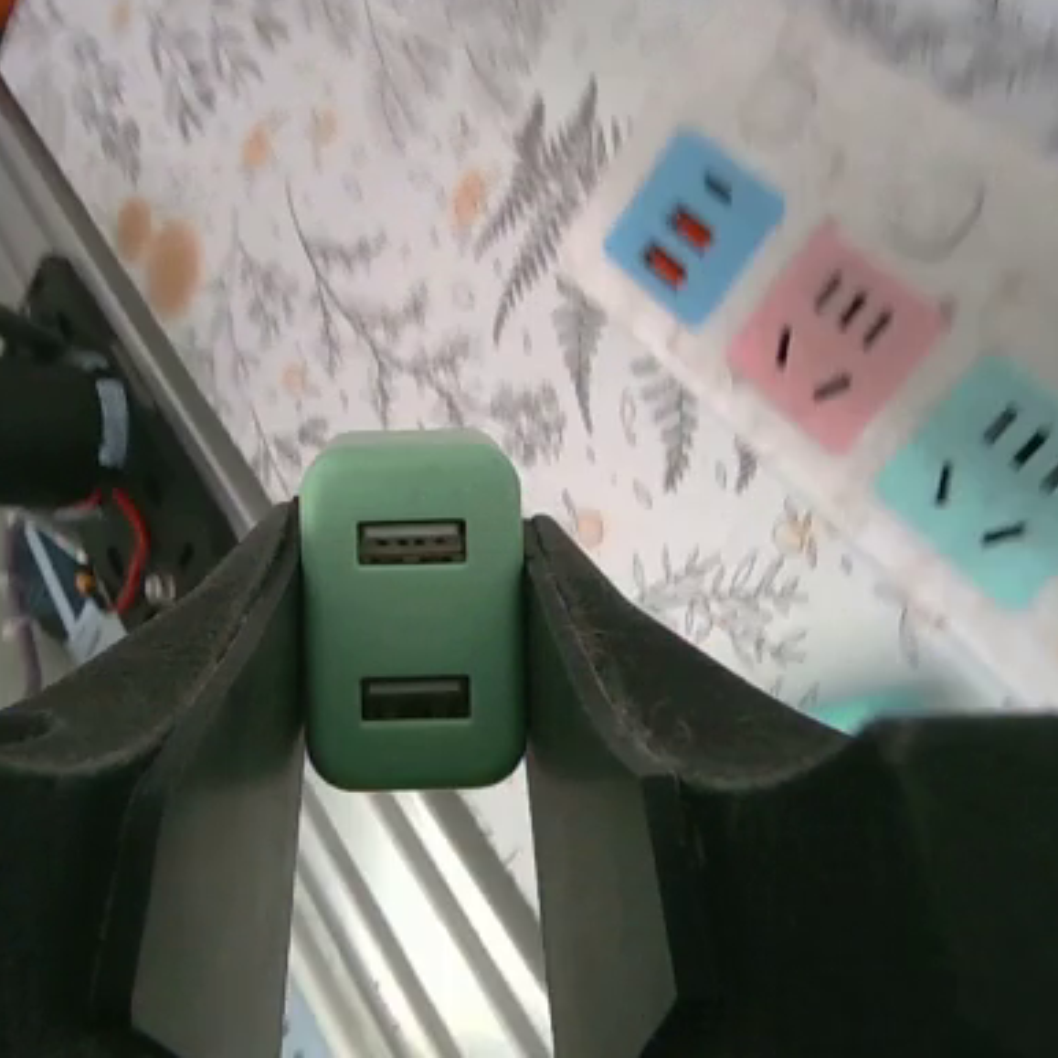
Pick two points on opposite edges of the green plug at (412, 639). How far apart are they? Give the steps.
True size ~ 4.0 cm
Endpoints: (409, 434), (415, 788)
Size in pixels = sqrt((415 - 409)**2 + (788 - 434)**2) = 354 px
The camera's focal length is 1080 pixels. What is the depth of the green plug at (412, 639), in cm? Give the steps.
Distance = focal length * true size / size in pixels = 1080 * 4.0 / 354 = 12.2 cm
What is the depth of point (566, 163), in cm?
30.4
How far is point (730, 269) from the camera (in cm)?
23.1
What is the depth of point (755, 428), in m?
0.224
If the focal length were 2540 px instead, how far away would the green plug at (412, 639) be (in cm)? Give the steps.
Distance = focal length * true size / size in pixels = 2540 * 4.0 / 354 = 28.7 cm
